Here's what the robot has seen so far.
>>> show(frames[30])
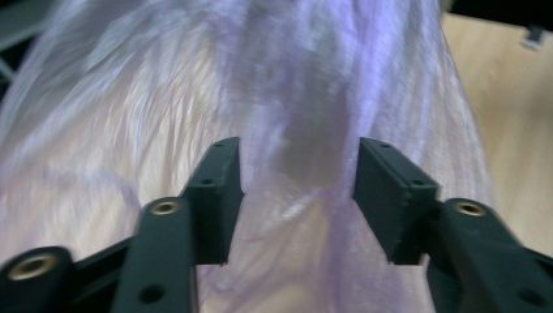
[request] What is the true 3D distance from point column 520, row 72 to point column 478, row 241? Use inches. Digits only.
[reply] 18.0
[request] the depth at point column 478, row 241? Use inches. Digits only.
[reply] 2.2
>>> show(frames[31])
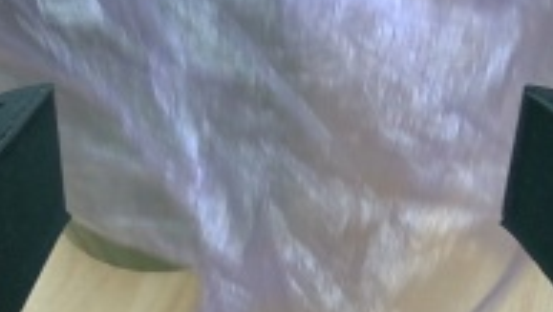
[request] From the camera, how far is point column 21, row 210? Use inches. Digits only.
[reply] 3.4
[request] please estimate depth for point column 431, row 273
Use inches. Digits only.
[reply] 12.7
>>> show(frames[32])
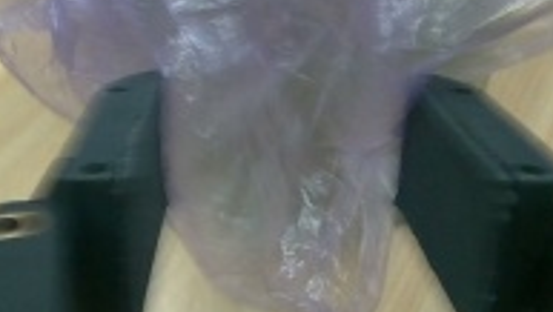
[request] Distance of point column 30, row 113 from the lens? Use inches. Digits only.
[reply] 13.9
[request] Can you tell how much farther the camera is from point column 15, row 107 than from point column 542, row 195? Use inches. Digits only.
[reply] 11.0
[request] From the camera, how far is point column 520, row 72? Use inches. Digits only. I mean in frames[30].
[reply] 15.0
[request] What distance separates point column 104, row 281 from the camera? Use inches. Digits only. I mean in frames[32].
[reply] 3.1
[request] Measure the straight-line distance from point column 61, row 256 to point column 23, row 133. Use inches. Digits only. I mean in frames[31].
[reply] 11.2
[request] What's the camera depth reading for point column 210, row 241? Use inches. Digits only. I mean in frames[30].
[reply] 3.1
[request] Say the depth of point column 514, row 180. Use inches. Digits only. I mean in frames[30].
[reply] 11.2
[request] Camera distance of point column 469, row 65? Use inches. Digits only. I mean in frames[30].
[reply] 15.8
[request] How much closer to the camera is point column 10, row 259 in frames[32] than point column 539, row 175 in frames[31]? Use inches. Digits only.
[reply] 1.3
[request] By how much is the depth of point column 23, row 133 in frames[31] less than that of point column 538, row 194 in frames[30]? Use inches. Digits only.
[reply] 7.3
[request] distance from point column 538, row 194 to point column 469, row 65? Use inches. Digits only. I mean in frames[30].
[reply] 8.3
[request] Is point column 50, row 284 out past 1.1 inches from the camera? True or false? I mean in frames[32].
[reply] True.
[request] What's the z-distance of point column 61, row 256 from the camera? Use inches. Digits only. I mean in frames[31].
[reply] 13.8
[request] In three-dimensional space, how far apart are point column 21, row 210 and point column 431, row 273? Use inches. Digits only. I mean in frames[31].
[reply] 10.5
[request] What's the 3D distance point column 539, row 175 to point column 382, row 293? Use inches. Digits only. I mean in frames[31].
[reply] 8.6
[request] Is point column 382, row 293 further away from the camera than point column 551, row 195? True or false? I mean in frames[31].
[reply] True.
